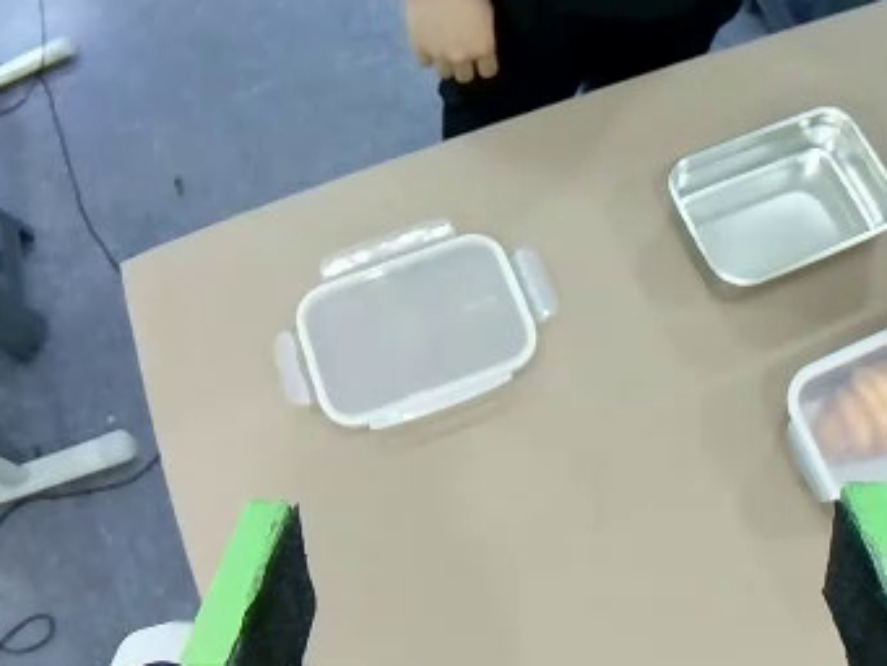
[request] How far off is the bread at pixel (x=885, y=404) from whoever took this picture in cm? A rough figure will do. Return JSON.
[reply] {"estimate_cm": 71}
[request] Check whether the width of the container at pixel (x=786, y=196) is under 30 cm. Return JSON.
[reply] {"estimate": true}
[request] how far away is the container at pixel (x=786, y=196) from the camera in this shot
(Unit: cm) A rough figure will do. Return JSON.
[reply] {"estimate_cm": 84}
[request] How long is the container at pixel (x=786, y=196) from one end to the other in cm? A rough figure will do. Return JSON.
[reply] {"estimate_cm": 18}
